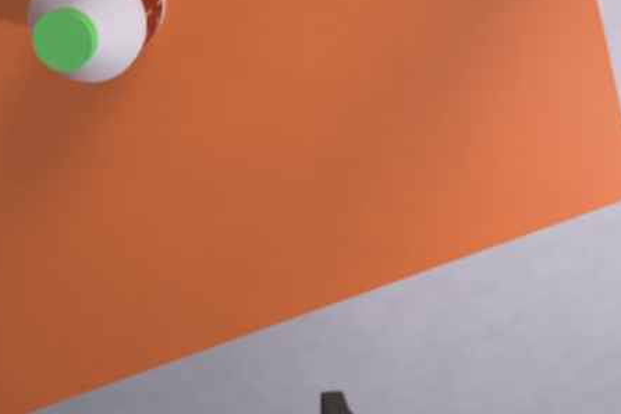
tcp to the bottle along the approach axis, how far -> 197 mm
How big is the sideways gap from the hand to the bottle, and which way? -> left by 41 mm
Please check if the fingers are aligned to the spot at (173, 78) within 20 mm. Reply YES or NO. -> NO
Is the gap between the fingertips and the spot at (205, 326) smaller than 900 mm? Reply YES or NO. -> YES
Is the spot at (380, 233) positioned to the left or right of the gripper in this frame? -> right
Given the gripper's current pointing direction, how far ahead of the fingertips is the spot at (173, 78)? -> 331 mm
